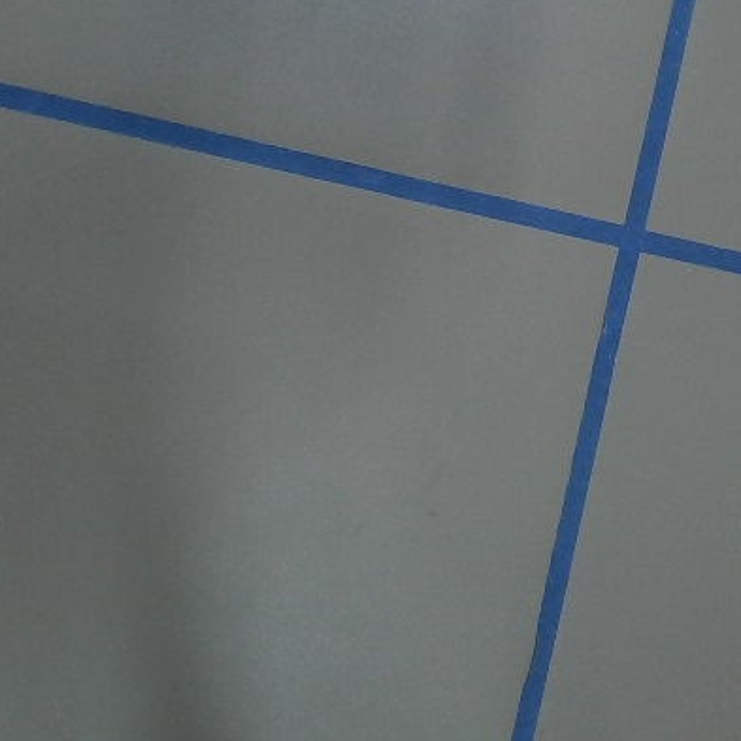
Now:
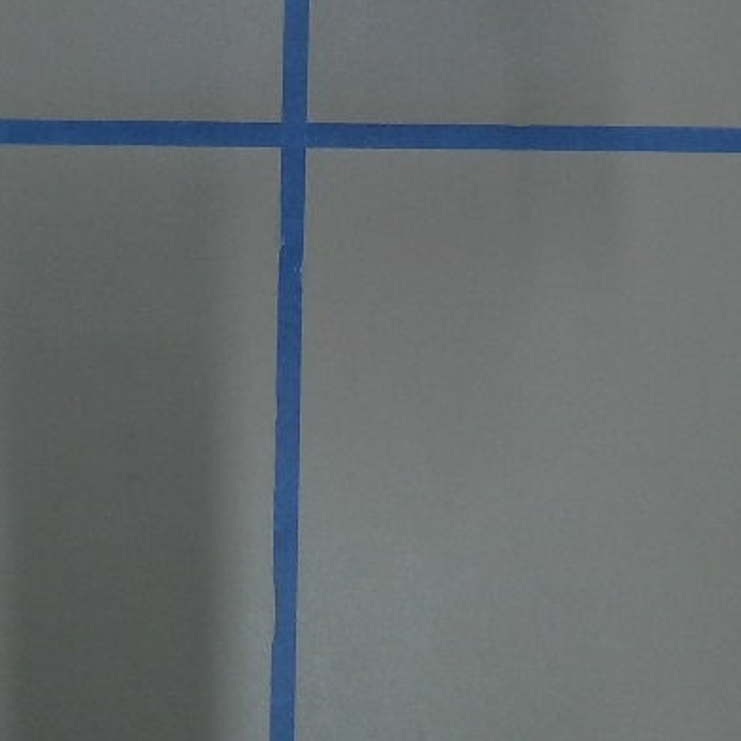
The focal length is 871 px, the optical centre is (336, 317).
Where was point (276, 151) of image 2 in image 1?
[613, 249]
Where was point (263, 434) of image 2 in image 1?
[552, 498]
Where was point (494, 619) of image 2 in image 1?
[715, 691]
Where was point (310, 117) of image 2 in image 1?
[648, 227]
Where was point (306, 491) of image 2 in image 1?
[580, 554]
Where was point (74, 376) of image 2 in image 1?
[396, 415]
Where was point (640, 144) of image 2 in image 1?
out of view
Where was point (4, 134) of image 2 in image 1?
[378, 184]
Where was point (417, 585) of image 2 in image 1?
[657, 652]
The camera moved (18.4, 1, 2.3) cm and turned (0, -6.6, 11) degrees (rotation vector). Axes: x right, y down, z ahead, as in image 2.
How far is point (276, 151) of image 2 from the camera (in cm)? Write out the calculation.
In image 1: (613, 249)
Lens distortion: small
With the camera's turn undone = (613, 249) rotated by (0, 6.6, -11) degrees = (708, 182)
Parallax in x = 708 - 276 = 432 px
Pixels from centre = 708 - 336 = 372 px
Depth = (focal length * move right - pixels from centre * move ahead) / parallax = (871 * 18.4 - 372 * 2.3) / 432 = (16026.4 - 855.6) / 432 = 15170.8 / 432 = 35.1 cm
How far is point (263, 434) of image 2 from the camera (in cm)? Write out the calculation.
In image 1: (552, 498)
Lens distortion: small
With the camera's turn undone = (552, 498) rotated by (0, 6.6, -11) degrees = (694, 449)
Parallax in x = 694 - 263 = 431 px
Pixels from centre = 694 - 336 = 358 px
Depth = (focal length * move right - pixels from centre * move ahead) / parallax = (871 * 18.4 - 358 * 2.3) / 431 = (16026.4 - 823.4) / 431 = 15203 / 431 = 35.3 cm
